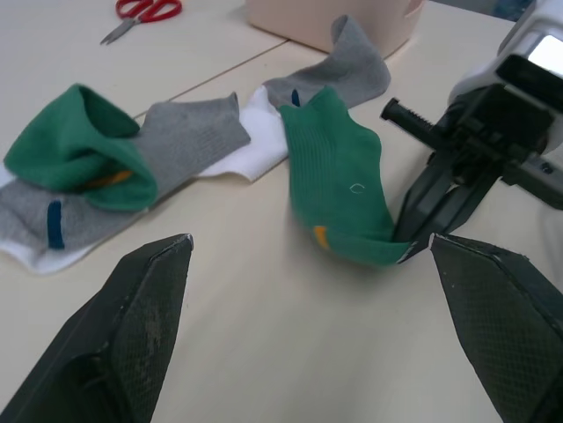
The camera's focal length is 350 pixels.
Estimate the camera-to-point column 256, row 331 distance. 19.8 centimeters
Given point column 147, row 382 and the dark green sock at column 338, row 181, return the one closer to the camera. Point column 147, row 382
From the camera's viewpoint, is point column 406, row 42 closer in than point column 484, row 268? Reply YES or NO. NO
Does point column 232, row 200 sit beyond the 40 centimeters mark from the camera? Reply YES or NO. NO
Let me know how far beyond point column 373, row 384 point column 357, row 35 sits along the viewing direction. 18.7 centimeters
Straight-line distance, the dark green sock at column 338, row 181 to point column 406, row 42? 32.7 centimeters
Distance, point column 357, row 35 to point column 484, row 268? 35.6 centimeters
